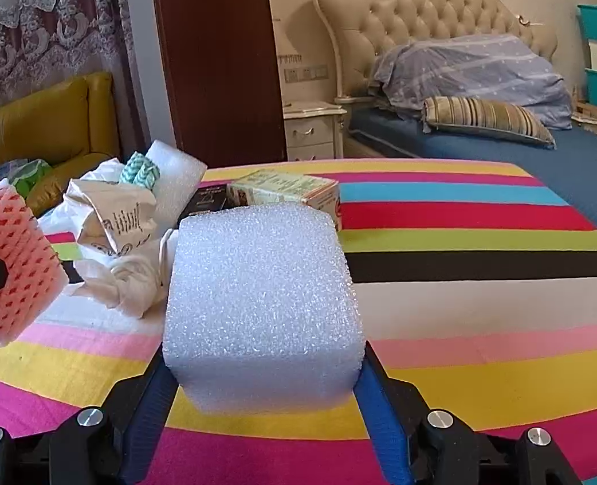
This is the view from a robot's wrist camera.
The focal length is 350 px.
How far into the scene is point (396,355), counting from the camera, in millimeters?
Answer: 191
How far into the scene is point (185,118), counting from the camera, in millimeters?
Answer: 764
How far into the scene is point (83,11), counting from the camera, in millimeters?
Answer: 1294
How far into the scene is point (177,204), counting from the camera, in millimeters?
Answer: 289
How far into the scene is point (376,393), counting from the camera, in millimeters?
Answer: 88
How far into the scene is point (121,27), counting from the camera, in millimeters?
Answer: 1371
